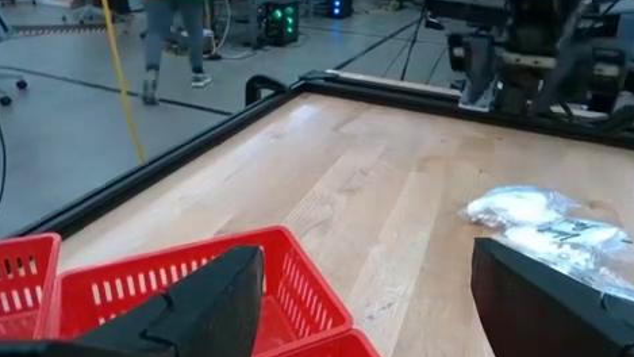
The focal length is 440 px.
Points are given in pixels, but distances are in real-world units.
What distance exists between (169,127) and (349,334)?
9.133ft

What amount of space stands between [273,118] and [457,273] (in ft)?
1.313

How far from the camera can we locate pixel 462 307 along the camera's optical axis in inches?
13.35

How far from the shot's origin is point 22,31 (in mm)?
4852

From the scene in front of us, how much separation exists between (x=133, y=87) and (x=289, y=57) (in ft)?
5.118

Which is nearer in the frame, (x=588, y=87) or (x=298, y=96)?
(x=588, y=87)

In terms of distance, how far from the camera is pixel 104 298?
0.289m

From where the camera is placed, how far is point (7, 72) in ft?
11.980

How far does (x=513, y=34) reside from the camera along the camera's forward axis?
0.459 metres

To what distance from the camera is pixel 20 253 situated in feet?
0.983

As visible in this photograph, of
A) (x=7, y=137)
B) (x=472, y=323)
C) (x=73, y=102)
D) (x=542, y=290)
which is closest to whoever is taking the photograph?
(x=542, y=290)

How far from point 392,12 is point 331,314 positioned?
640.9cm

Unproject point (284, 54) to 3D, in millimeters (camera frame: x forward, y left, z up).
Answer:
(4489, 332, 1269)

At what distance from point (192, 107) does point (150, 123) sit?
1.255ft

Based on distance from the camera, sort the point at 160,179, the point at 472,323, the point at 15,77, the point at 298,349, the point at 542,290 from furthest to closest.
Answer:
the point at 15,77 > the point at 160,179 > the point at 472,323 > the point at 298,349 > the point at 542,290

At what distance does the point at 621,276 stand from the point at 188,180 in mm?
436

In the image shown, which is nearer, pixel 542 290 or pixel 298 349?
pixel 542 290

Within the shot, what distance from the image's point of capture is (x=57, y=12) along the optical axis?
5.348m

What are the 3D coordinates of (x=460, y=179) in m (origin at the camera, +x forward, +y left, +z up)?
(0.532, -0.175, -0.001)

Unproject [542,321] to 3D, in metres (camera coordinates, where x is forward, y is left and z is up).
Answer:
(0.076, -0.040, -0.025)

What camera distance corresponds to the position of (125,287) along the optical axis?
29.4 centimetres

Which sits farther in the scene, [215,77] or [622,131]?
[215,77]

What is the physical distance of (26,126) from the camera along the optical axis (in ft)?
8.968
